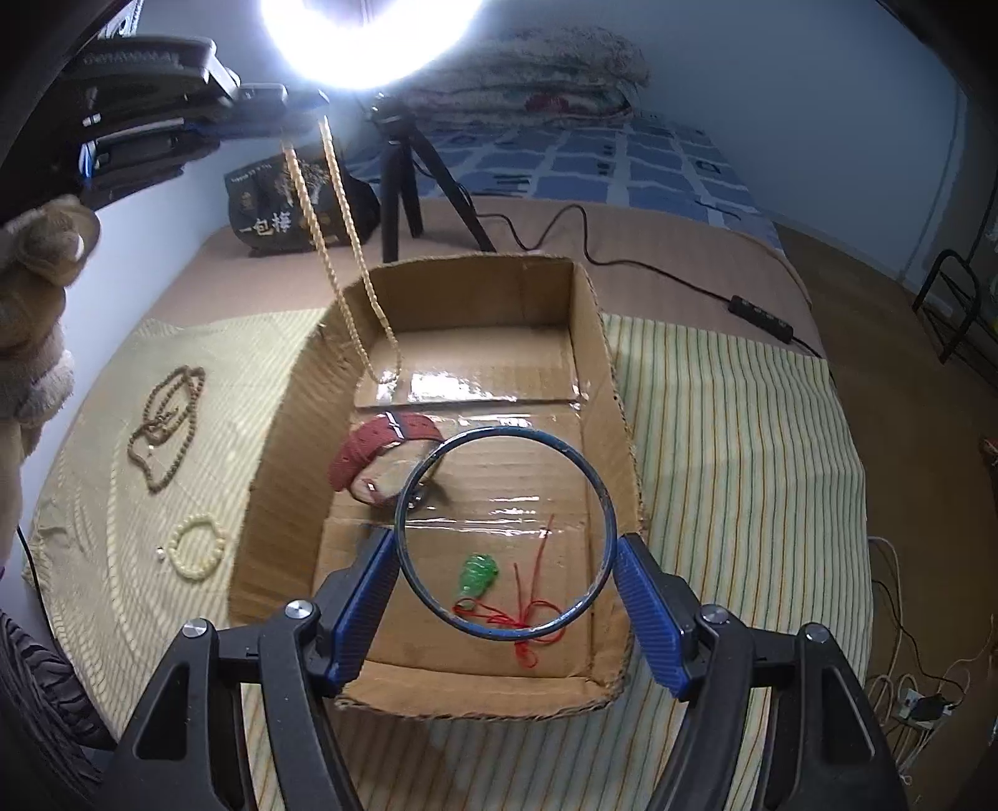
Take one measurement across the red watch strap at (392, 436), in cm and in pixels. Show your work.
Physical size ≈ 5.9 cm
Edge pixels: (328, 468), (430, 419)
Size in the image = sqrt((430 - 328)^2 + (468 - 419)^2) = 113 px
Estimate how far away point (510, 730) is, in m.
0.15
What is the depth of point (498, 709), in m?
0.11
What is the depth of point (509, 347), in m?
0.28
